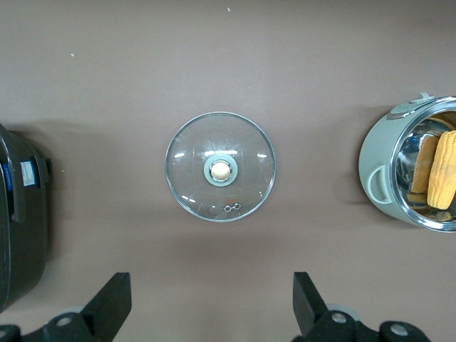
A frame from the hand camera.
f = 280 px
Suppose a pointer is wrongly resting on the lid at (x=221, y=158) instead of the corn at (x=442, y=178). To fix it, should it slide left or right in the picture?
Right.
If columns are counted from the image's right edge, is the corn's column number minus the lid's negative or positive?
Negative.
